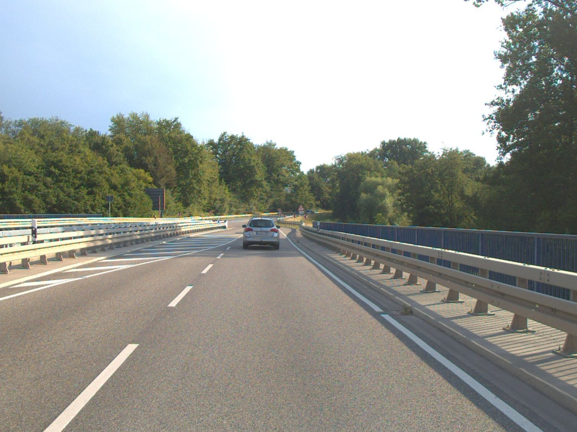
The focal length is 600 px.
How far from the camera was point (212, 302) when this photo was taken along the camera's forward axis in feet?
35.1

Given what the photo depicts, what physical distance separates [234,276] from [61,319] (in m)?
7.09

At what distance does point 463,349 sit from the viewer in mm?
7135

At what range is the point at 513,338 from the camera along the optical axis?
7.30 metres

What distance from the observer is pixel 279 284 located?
1398 centimetres

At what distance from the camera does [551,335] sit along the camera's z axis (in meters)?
7.44

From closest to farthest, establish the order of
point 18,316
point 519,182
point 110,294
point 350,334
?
point 350,334, point 18,316, point 110,294, point 519,182

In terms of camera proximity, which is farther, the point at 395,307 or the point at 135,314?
the point at 395,307

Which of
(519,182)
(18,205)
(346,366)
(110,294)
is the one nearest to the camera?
(346,366)

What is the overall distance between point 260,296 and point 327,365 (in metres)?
5.52

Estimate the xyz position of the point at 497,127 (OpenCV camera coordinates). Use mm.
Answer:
(16524, -6693, 48276)

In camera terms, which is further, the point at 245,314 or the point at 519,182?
the point at 519,182

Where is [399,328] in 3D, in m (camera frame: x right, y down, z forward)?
(1.55, 1.50, 8.47)

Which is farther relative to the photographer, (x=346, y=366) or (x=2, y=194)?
(x=2, y=194)

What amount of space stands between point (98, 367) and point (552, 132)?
5748 cm

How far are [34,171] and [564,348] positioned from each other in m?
80.0

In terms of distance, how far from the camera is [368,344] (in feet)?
24.3

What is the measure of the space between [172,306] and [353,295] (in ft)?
12.2

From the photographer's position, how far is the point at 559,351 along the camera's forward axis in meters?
6.59

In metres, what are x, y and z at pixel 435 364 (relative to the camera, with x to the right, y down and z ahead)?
(1.56, 1.51, 6.48)

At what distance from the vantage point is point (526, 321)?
25.7ft

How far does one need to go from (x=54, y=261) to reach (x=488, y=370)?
15022mm

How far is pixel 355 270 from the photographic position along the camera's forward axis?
1698 cm
